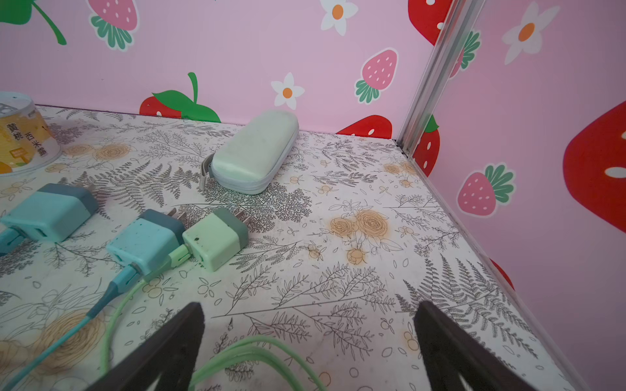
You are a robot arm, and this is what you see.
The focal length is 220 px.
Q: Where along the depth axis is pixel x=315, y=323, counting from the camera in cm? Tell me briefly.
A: 18.2 centimeters or so.
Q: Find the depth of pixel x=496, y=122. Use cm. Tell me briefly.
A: Depth: 31.2 centimeters.
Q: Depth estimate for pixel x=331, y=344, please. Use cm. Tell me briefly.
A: Depth: 17.2 centimeters.
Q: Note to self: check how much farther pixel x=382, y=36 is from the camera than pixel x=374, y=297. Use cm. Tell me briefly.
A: 18.2 centimeters behind.
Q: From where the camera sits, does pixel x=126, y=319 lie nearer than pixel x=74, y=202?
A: yes
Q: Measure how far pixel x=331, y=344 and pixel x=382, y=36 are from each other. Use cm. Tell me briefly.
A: Looks like 44.1 centimeters.
